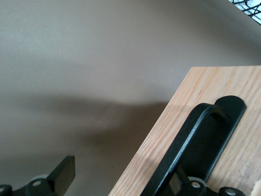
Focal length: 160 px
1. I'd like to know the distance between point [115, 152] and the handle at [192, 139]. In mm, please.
approximately 290 millimetres
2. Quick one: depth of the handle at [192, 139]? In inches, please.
approximately 5.1 inches
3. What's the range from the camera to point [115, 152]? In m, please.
approximately 0.387 metres
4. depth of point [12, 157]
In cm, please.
approximately 29.3 centimetres
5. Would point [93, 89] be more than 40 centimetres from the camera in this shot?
no
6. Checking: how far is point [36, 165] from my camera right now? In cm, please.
approximately 31.4 centimetres
